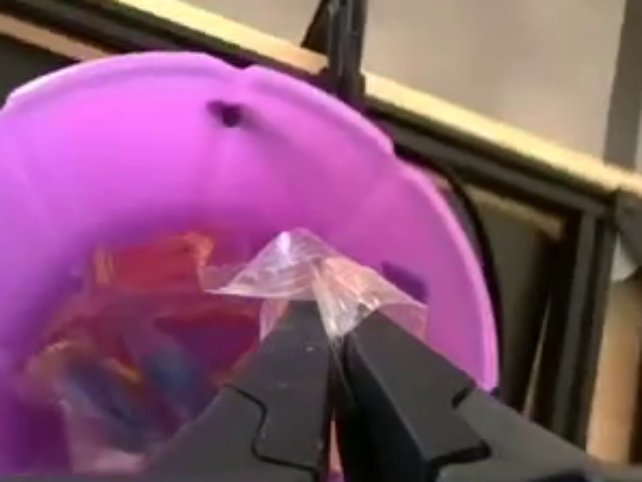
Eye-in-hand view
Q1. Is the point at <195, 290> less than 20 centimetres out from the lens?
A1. No.

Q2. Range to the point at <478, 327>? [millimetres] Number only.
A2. 223

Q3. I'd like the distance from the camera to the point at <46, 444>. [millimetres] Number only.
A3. 278

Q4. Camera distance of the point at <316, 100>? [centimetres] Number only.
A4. 23

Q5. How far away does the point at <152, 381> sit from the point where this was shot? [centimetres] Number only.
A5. 28

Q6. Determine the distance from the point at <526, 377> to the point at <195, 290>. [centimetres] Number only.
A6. 18

